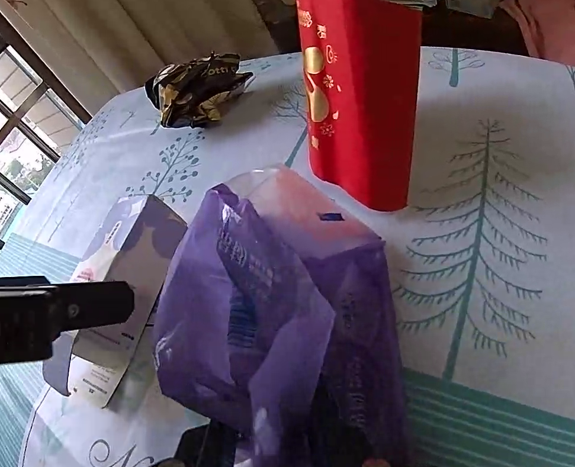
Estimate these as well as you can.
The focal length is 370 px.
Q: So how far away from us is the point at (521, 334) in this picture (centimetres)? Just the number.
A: 11.0
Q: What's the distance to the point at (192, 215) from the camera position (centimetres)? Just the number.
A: 21.4
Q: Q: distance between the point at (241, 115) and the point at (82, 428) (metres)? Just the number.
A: 0.237
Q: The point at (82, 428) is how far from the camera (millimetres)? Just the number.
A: 153
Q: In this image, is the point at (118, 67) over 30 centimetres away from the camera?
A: yes
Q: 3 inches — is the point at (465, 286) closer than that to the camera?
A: no
